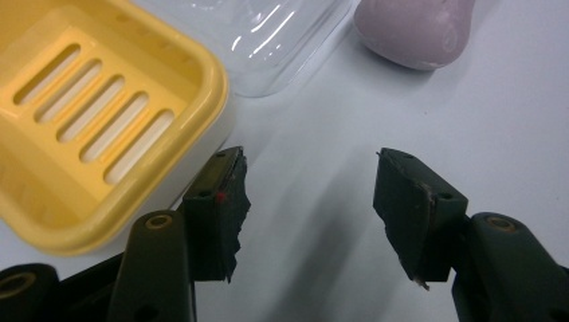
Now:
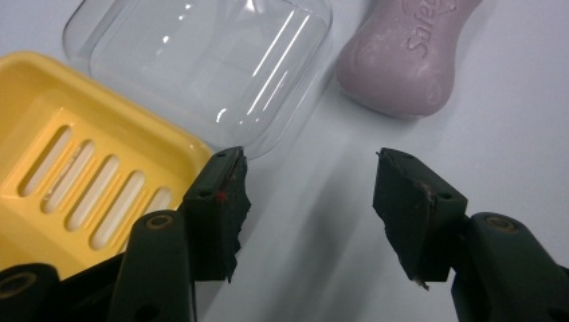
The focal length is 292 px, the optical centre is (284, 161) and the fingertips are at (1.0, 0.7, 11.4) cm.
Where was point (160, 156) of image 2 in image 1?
[168, 78]
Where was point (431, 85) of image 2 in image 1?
[448, 30]
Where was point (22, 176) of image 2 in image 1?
[20, 85]
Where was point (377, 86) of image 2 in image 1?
[396, 26]
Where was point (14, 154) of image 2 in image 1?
[16, 63]
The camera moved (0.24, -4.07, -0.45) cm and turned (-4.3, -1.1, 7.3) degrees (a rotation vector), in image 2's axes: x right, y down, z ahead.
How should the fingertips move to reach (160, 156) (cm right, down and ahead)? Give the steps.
In image 1: (168, 78)
Lens distortion: small
Without the rotation = (168, 78) rotated by (4.3, 1.1, -7.3) degrees = (161, 70)
Parallax in y = 70 − 156 = -86 px
Pixels from centre = 70 − 161 = -91 px
Depth = (focal length × move down − pixels from centre × move ahead) / parallax = (292 × (-4.07) − (-91) × (-0.45)) / (-86) = (-1188.44 − 40.95) / (-86) = -1229.39 / (-86) = 14.3 cm
Right of the camera = (x − centre x) × depth / focal length = (160 − 284) × 14.3 / 292 = -6.1 cm
Down from the camera = (y − centre y) × depth / focal length = (156 − 161) × 14.3 / 292 = -0.2 cm
From the fingertips = (right, down, depth) − fingertips = (-6.1, -0.2, 14.3) − (1.0, 0.7, 11.4) = (-7.1, -0.9, 2.9) cm
If I closed now, would that point be between the fingertips? no
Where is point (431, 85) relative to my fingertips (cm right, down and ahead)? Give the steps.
In image 1: (448, 30)
Lens distortion: small
Without the rotation = (448, 30) rotated by (4.3, 1.1, -7.3) degrees = (442, -20)
Parallax in y = -20 − 85 = -105 px
Pixels from centre = -20 − 161 = -181 px
Depth = (focal length × move down − pixels from centre × move ahead) / parallax = (292 × (-4.07) − (-181) × (-0.45)) / (-105) = (-1188.44 − 81.45) / (-105) = -1269.89 / (-105) = 12.1 cm
Right of the camera = (x − centre x) × depth / focal length = (431 − 284) × 12.1 / 292 = 6.1 cm
Down from the camera = (y − centre y) × depth / focal length = (85 − 161) × 12.1 / 292 = -3.1 cm
From the fingertips = (right, down, depth) − fingertips = (6.1, -3.1, 12.1) − (1.0, 0.7, 11.4) = (5.1, -3.8, 0.7) cm
If I closed now, would that point be between the fingertips? no
